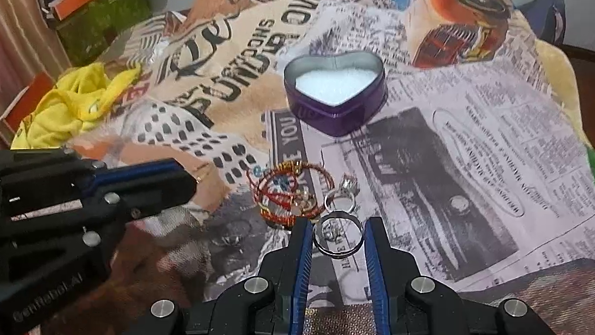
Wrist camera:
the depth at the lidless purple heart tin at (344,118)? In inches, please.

10.4 in.

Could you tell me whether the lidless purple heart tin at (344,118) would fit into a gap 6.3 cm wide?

No.

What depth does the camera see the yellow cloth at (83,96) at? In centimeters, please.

49.6 cm.

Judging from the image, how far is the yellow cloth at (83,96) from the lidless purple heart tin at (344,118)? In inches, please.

24.1 in.

